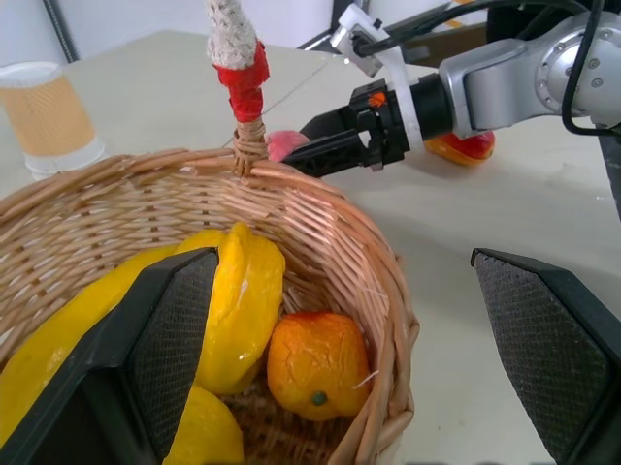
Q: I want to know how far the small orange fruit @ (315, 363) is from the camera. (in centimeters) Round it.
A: About 17 centimeters.
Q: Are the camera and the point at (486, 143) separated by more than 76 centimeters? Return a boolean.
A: false
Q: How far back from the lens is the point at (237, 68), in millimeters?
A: It's about 162 millimeters away.
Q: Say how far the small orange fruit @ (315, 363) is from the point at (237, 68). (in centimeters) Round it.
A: About 13 centimeters apart.
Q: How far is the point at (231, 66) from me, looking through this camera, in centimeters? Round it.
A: Around 16 centimeters.
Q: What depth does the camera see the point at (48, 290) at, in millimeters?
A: That's 204 millimeters.
